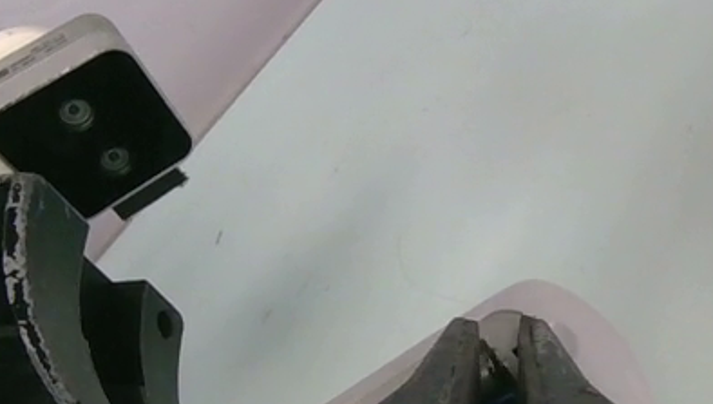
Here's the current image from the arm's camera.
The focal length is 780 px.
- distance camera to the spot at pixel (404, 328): 52.2 cm
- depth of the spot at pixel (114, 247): 66.8 cm
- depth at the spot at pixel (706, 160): 50.8 cm
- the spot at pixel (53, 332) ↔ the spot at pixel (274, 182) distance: 48.6 cm
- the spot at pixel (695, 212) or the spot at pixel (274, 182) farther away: The spot at pixel (274, 182)
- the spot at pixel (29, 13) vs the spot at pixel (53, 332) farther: The spot at pixel (29, 13)
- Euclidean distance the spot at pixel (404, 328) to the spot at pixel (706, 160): 23.8 cm
